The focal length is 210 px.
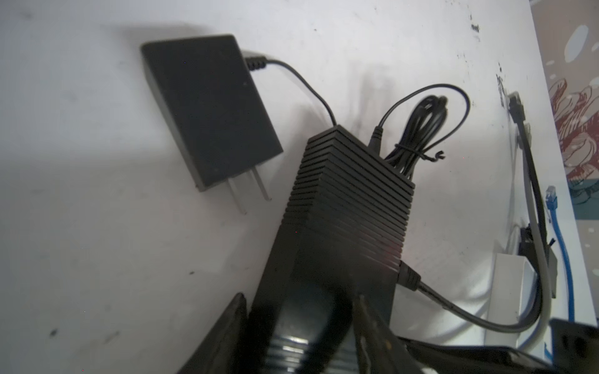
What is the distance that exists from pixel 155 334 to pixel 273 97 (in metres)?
0.113

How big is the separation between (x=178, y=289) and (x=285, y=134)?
84mm

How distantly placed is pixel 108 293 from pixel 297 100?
4.61 inches

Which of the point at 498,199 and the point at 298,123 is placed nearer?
the point at 298,123

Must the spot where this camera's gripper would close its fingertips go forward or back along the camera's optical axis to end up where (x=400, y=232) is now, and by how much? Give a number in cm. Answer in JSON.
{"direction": "forward", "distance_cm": 1.8}

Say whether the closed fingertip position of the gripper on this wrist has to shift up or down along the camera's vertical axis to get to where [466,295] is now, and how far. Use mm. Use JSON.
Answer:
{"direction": "down", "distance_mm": 48}

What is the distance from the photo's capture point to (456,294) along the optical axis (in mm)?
187

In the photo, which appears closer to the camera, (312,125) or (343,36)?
(312,125)

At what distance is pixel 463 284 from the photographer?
0.640 ft

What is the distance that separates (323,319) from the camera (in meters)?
0.086

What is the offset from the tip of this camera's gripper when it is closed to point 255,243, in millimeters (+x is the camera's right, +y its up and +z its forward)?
(-20, 23, 10)

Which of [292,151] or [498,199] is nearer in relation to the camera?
[292,151]

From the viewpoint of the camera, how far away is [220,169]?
79 mm

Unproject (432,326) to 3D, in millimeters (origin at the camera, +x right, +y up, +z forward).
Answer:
(106, -107, 166)

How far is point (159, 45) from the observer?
7.2 centimetres

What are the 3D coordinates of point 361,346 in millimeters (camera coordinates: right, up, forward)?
(24, -58, 79)

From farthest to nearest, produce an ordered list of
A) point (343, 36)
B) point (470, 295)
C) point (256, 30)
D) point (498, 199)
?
point (498, 199)
point (470, 295)
point (343, 36)
point (256, 30)

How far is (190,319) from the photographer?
0.286ft

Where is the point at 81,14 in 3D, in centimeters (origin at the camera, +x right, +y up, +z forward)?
(-8.2, 5.9, 7.9)

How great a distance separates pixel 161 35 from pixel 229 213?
0.080m

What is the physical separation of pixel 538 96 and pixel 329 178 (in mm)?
572

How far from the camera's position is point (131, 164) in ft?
0.270

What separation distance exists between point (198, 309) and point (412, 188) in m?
0.121

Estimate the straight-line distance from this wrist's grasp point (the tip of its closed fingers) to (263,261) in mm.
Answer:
24

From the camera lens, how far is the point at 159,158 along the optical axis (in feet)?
0.287

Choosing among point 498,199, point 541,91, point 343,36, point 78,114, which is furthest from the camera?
point 541,91

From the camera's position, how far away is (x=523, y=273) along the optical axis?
21.1cm
